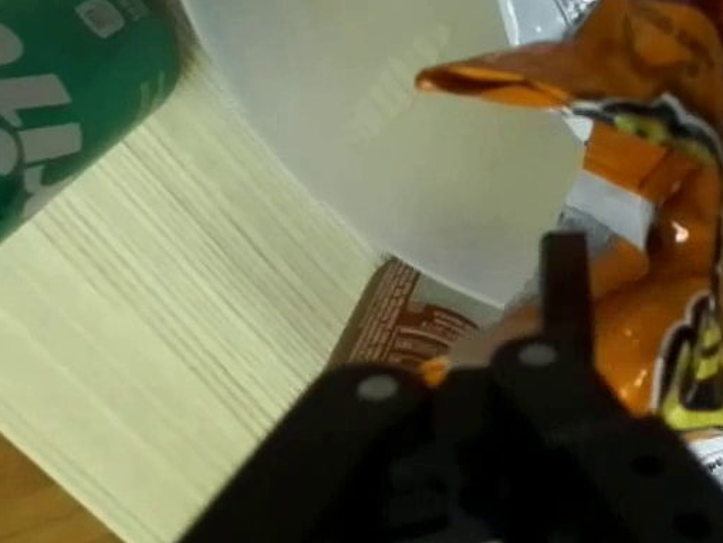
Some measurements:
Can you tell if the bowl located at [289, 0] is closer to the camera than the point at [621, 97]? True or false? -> false
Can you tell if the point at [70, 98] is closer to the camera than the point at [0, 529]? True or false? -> true
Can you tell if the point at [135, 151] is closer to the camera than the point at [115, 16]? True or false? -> false
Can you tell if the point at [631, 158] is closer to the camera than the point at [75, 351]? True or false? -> true
